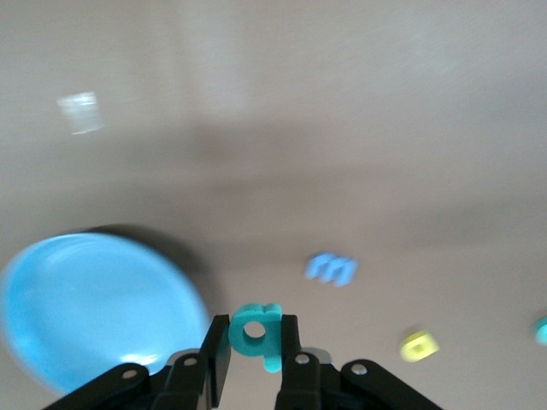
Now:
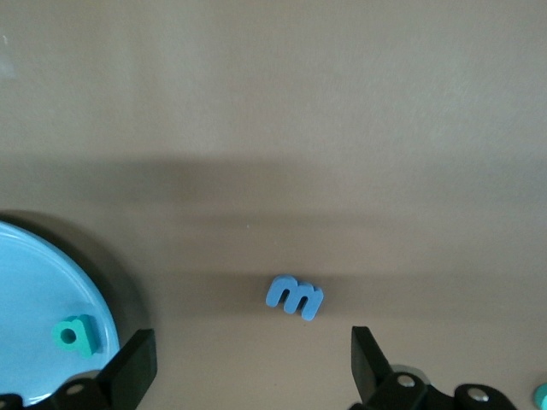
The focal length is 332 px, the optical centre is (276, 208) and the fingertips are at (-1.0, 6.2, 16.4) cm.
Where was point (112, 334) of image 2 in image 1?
[200, 308]
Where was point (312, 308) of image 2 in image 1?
[345, 276]
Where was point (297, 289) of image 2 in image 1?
[331, 263]
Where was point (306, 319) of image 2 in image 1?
[341, 284]
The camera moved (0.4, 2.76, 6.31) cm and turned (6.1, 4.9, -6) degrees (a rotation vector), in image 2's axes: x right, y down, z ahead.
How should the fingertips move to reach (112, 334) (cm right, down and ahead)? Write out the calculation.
Same point in image 1: (200, 308)
Lens distortion: small
Corrected for the turn = (200, 308) rotated by (-6.1, -4.9, 6) degrees = (153, 340)
Shift in x = 153 − 112 = 41 px
Pixels from centre = 153 − 276 = -123 px
Depth = (focal length × move right − pixels from centre × move ahead) ÷ shift = (332 × 0.4 − (-123) × 6.31) ÷ 41 = (132.8 − (-776.13)) ÷ 41 = 908.93 ÷ 41 = 22.2 cm
Right of the camera ≈ -11.1 cm
Down from the camera ≈ 8.5 cm
From the fingertips = (right, down, depth) − fingertips = (-11.1, 8.5, 22.2) − (-1.0, 6.2, 16.4) = (-10.1, 2.3, 5.8) cm
Between the fingers? no
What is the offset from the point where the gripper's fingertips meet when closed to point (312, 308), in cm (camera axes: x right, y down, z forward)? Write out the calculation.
Same point in image 1: (345, 276)
Lens distortion: small
Corrected for the turn = (345, 276) rotated by (-6.1, -4.9, 6) degrees = (308, 318)
Shift in y = 318 − 308 = 10 px
Pixels from centre = 318 − 208 = 110 px
Depth = (focal length × move down − pixels from centre × move ahead) ÷ shift = (332 × 2.76 − 110 × 6.31) ÷ 10 = (916.32 − 694.1) ÷ 10 = 222.22 ÷ 10 = 22.2 cm
Right of the camera = (x − centre x) × depth ÷ focal length = (312 − 276) × 22.2 ÷ 332 = 2.4 cm
Down from the camera = (y − centre y) × depth ÷ focal length = (308 − 208) × 22.2 ÷ 332 = 6.7 cm
From the fingertips = (right, down, depth) − fingertips = (2.4, 6.7, 22.2) − (-1.0, 6.2, 16.4) = (3.4, 0.5, 5.8) cm
Between the fingers? no
